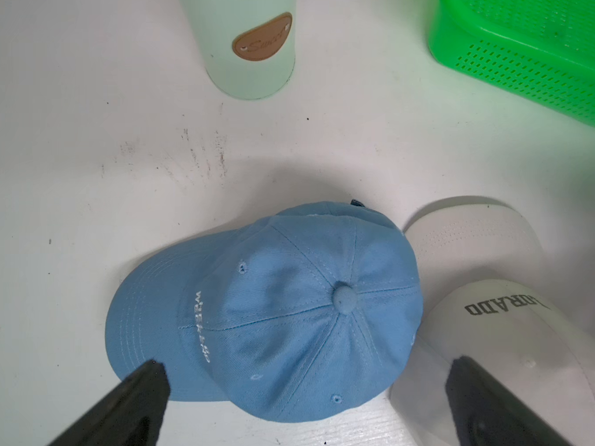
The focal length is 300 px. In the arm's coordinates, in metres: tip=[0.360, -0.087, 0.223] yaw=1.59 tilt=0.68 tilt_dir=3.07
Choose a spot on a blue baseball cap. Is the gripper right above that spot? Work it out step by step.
Blue baseball cap: pixel (275, 311)
Where the gripper would land: (299, 321)
Gap right in the picture: about -0.015 m
Gap up in the picture: about 0.005 m
Picture right, in the arm's axes = (cos(yaw), sin(yaw)) = (cos(1.59), sin(1.59)) = (-0.019, 1.000)
Picture up, in the arm's axes = (-sin(yaw), cos(yaw)) = (-1.000, -0.019)
Move = gap right * picture right + gap up * picture up = -0.015 * (-0.019, 1.000) + 0.005 * (-1.000, -0.019) = (-0.005, -0.015) m
Target = tip + move = (0.360, -0.087) + (-0.005, -0.015) = (0.355, -0.102) m
Length of the move = sqrt((-0.005)^2 + (-0.015)^2) = 0.016 m
Lined up (within 0.02 m)? 0.016 < 0.02, so yes
